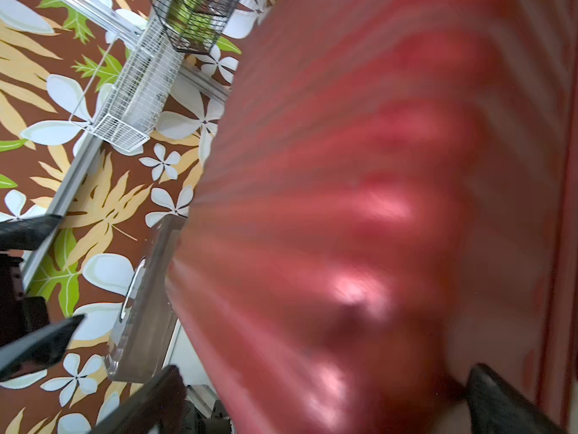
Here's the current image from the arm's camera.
the surface at (169, 136) observed depth	86 cm
the surface at (574, 223) depth estimate	13 cm
deeper of the surface at (16, 103) and the surface at (261, 342)	the surface at (16, 103)
